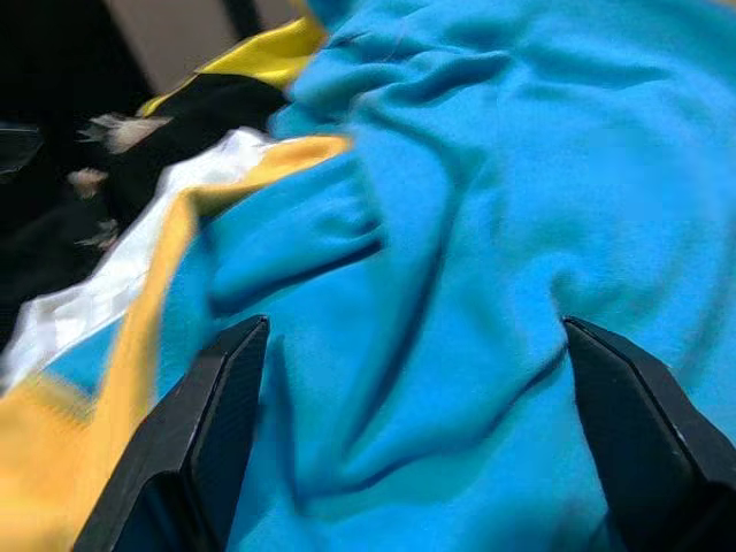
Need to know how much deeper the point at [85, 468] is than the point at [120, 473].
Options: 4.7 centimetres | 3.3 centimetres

3.3 centimetres

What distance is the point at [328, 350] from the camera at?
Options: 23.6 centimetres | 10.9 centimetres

10.9 centimetres

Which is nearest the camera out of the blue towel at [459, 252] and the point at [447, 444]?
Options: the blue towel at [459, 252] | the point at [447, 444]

the point at [447, 444]

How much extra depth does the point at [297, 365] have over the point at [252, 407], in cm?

2.0 centimetres.

